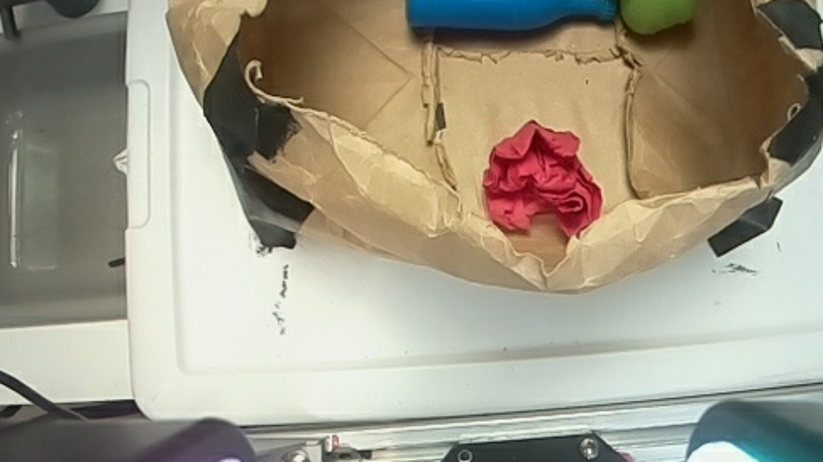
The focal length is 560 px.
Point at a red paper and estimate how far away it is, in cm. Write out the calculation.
Pixel: (542, 178)
Endpoints: (485, 173), (596, 183)
Apparent span = sqrt((596 - 485)**2 + (183 - 173)**2) = 111 px
Actual span ~ 5.3 cm
Depth = focal length * actual span / apparent span = 560 * 5.3 / 111 = 26.7 cm
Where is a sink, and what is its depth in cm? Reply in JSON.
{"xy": [27, 181], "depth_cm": 30.6}
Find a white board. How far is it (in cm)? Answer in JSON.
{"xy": [500, 335], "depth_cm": 28.3}
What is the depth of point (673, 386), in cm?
28.0
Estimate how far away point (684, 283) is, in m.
0.285
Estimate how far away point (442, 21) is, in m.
0.274
